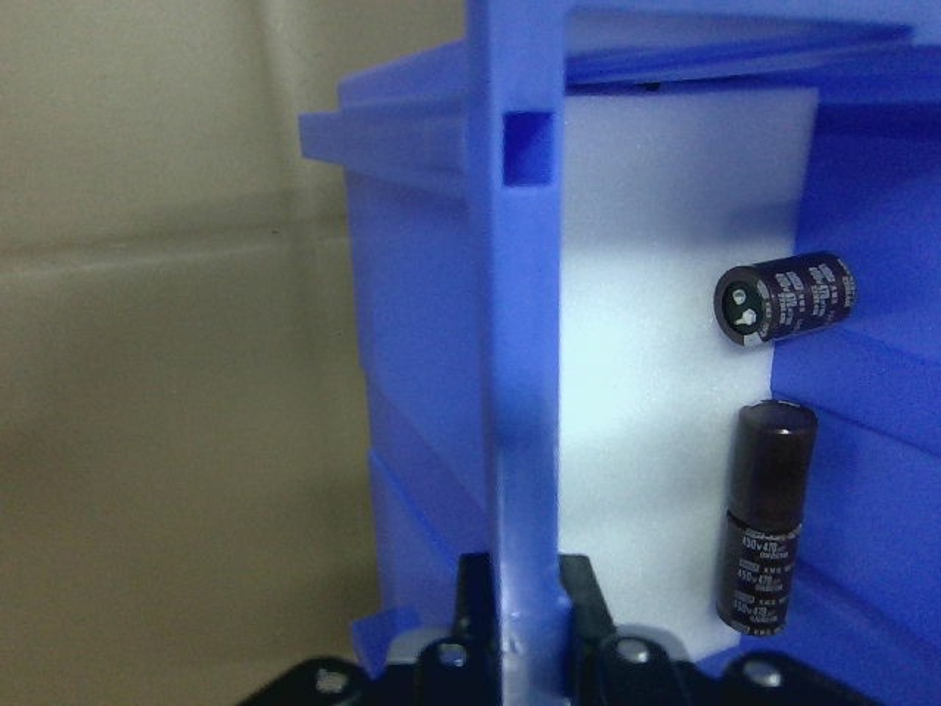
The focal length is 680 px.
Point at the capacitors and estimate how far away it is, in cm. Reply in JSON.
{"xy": [769, 514], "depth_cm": 25.2}
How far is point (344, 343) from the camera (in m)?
0.306
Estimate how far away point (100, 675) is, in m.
0.315
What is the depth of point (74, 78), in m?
0.262
